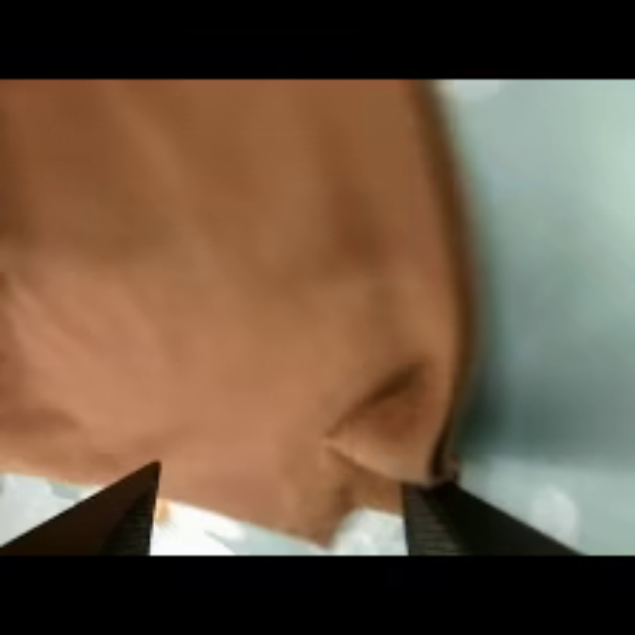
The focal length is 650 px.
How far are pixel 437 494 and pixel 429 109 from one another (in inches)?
3.74

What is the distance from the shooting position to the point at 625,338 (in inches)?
5.00

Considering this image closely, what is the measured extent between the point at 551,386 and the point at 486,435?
0.95 inches

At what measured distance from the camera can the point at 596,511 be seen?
0.513 feet

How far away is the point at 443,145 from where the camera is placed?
12.4 centimetres

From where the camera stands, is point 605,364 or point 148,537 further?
point 148,537

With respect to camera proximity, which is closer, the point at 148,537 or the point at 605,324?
the point at 605,324

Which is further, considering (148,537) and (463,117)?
(148,537)

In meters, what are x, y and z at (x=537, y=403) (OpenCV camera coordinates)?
(0.059, 0.012, 0.147)

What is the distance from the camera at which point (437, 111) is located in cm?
12.1

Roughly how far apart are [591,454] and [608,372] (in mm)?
24

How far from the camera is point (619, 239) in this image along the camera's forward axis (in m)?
0.12

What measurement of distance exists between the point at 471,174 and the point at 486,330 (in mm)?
36

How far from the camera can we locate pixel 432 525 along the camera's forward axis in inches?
6.63

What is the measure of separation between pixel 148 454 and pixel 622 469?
6.36 inches

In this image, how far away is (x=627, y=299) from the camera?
0.12 metres

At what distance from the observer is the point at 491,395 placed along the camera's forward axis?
0.15 metres

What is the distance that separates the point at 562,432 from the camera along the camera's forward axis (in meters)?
0.15

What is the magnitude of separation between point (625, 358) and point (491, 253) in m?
0.03

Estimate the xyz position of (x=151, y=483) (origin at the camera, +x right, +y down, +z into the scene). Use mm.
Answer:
(-35, 36, 181)

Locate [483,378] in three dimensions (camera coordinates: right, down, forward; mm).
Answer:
(49, 6, 152)
